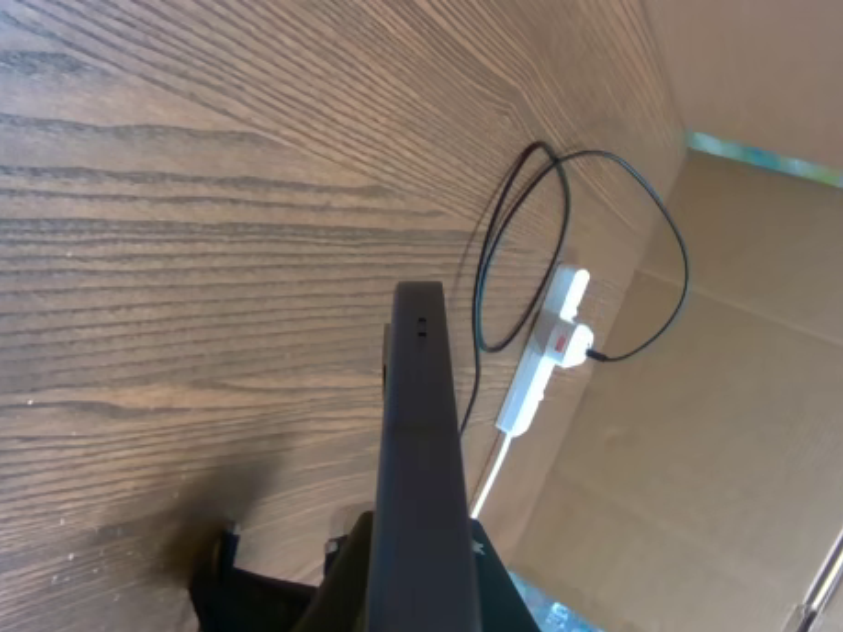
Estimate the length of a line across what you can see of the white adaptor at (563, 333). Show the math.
True size ≈ 20.2 cm
Edges: (526, 429), (587, 273)
Size in pixels = √((587 − 526)² + (429 − 273)²) = 168 px
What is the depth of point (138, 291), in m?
0.24
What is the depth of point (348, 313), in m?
0.37
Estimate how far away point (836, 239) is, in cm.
87.8
